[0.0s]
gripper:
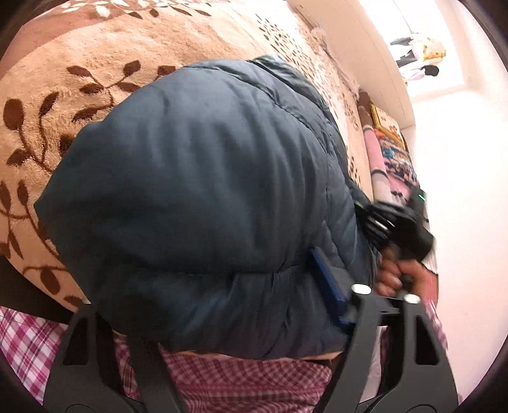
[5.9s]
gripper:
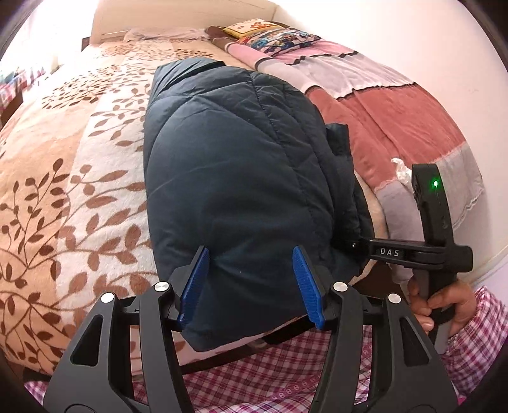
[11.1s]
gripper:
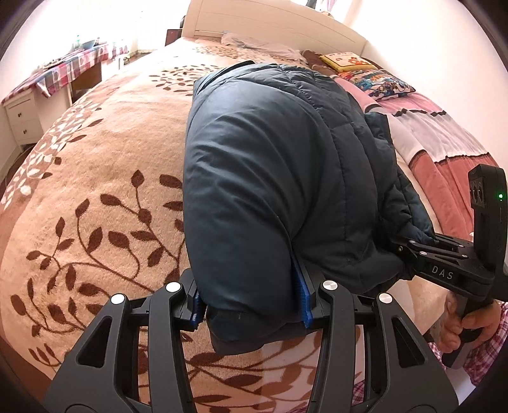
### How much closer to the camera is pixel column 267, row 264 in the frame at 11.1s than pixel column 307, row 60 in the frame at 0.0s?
0.465 metres

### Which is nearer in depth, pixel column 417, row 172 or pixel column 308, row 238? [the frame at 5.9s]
pixel column 308, row 238

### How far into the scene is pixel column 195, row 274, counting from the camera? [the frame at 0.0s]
around 0.070 metres

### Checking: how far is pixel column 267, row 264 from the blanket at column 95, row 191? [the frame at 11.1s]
around 0.219 metres

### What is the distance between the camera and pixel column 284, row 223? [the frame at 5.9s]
around 0.139 metres

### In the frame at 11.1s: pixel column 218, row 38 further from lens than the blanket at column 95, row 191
yes

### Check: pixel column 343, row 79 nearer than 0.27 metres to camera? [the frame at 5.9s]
no

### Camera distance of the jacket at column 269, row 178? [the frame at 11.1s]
around 0.097 metres

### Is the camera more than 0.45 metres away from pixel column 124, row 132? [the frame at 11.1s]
no

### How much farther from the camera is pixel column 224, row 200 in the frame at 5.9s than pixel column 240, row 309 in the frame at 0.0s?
0.059 metres

